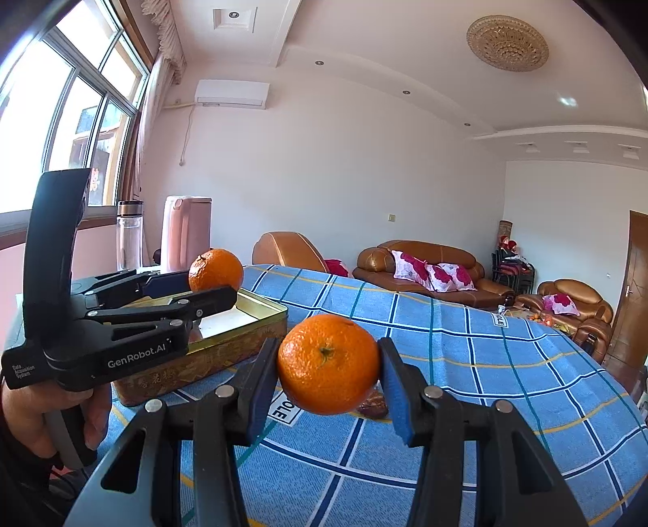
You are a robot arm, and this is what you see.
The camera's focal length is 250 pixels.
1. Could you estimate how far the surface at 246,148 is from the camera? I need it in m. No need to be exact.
Approximately 2.28 m
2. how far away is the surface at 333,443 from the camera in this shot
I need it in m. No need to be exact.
Approximately 0.19 m
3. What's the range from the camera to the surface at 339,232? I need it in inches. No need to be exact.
Approximately 111 in
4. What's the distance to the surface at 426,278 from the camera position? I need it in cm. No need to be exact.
Approximately 247 cm
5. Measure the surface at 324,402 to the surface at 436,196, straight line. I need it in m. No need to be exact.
Approximately 3.62 m
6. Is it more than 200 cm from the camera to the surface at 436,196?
Yes
